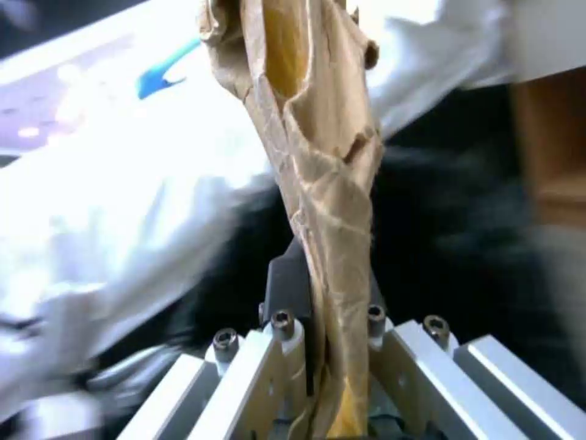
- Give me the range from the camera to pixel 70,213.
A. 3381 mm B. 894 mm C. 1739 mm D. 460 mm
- D. 460 mm
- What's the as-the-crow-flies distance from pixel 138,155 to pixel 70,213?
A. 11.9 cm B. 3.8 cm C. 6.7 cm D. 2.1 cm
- A. 11.9 cm
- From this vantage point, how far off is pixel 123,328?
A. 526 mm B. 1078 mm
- A. 526 mm
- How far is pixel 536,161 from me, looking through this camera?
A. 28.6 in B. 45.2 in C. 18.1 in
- A. 28.6 in
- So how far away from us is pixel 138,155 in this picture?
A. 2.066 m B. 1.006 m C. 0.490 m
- C. 0.490 m
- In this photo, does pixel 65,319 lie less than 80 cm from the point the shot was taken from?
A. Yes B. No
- A. Yes
